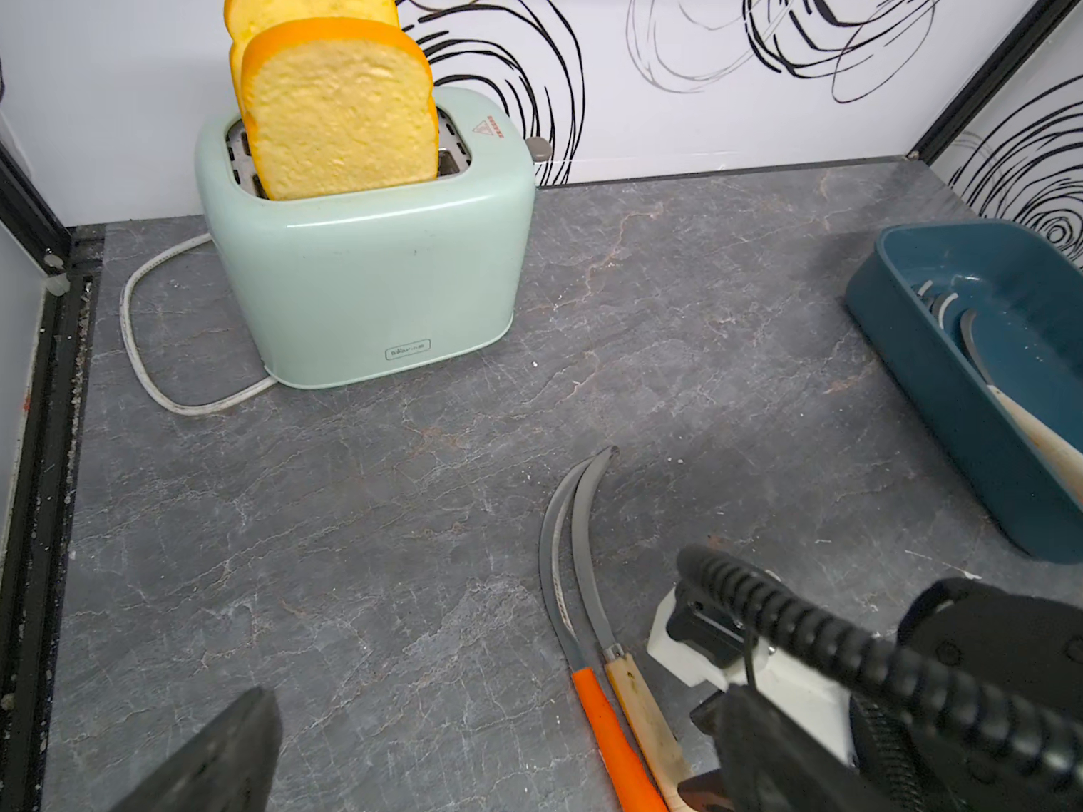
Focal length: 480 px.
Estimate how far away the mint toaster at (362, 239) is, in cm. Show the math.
Physical span ≈ 20.8 cm
Endpoints: (219, 256), (530, 220)
Span in the image = √((530 - 219)² + (256 - 220)²) = 313 px
Depth = focal length · physical span / span in the image = 480 · 20.8 / 313 = 31.9 cm
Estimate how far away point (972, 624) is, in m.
0.14
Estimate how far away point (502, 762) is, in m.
0.31
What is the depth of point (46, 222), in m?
0.46
